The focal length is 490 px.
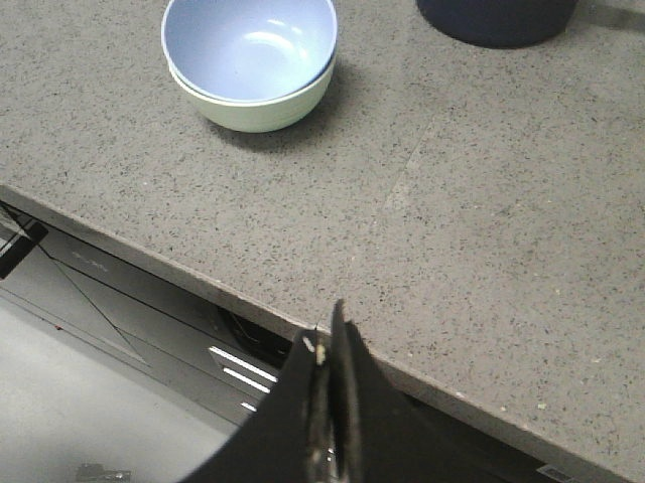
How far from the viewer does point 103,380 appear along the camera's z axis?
1154 mm

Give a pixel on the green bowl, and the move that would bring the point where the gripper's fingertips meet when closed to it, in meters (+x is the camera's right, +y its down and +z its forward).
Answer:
(257, 110), offset (-0.048, -0.119, 0.245)

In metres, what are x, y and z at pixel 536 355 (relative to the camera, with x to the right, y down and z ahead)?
(0.133, 0.077, 0.306)

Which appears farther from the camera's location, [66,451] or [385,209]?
[66,451]

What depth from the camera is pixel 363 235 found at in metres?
0.358

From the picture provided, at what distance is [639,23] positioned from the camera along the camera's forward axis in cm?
49.0

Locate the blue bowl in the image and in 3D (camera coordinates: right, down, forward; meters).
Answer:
[250, 45], at (-0.061, -0.164, 0.445)

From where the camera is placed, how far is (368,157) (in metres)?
0.400

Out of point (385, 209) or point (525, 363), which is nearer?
point (525, 363)

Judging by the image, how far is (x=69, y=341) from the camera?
1208mm

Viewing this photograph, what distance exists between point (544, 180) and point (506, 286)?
10.2 centimetres

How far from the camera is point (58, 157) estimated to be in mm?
406

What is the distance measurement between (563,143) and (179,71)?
305 mm

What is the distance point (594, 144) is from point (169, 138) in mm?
346

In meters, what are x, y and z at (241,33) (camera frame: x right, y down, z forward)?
(-0.069, -0.173, 0.440)

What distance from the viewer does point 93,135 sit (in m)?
0.420

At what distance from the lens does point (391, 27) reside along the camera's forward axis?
0.494m

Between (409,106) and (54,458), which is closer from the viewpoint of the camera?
(409,106)

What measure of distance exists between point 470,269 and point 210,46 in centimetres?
27.6
